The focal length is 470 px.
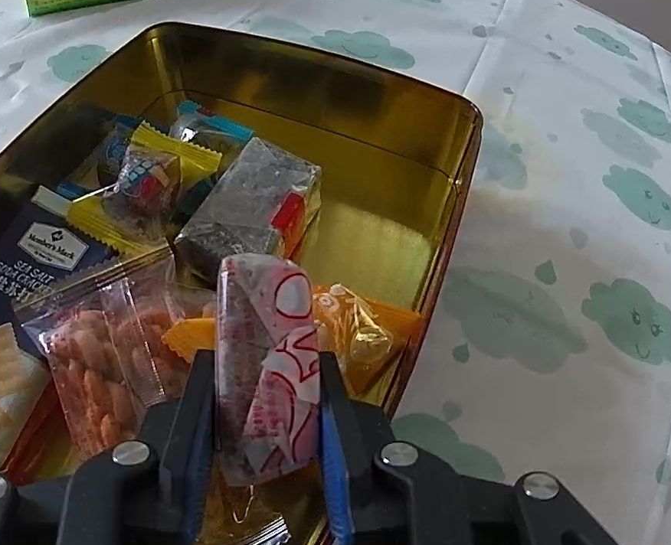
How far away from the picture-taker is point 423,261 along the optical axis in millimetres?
209

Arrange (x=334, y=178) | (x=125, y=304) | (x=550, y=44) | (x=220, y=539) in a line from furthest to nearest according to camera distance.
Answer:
(x=550, y=44) > (x=334, y=178) > (x=125, y=304) > (x=220, y=539)

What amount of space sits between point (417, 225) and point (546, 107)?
0.148 metres

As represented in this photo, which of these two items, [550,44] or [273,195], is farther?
[550,44]

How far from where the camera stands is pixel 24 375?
0.131 meters

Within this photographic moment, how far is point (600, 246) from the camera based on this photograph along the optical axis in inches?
8.73

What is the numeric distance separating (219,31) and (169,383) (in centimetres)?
17.4

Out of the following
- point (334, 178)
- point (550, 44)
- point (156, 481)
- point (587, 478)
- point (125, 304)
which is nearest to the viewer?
point (156, 481)

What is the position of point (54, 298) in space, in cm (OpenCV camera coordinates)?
(-9.2, 1.0, 13.5)

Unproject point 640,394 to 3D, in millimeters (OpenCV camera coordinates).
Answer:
(143, 58, 180)

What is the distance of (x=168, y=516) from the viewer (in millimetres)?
67

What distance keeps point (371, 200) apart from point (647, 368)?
0.528 feet

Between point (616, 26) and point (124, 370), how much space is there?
0.527m

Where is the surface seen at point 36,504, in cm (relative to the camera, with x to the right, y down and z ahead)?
(-5.0, 4.2, 6.3)

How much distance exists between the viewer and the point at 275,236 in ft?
0.567

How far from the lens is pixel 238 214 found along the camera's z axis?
175 millimetres

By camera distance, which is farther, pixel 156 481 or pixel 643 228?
pixel 643 228

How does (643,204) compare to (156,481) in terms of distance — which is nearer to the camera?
(156,481)

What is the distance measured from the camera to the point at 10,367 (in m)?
0.131

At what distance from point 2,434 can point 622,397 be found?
0.244 m

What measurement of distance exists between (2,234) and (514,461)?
22.4cm

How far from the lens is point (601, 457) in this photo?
0.541 feet

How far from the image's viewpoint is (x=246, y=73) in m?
0.225
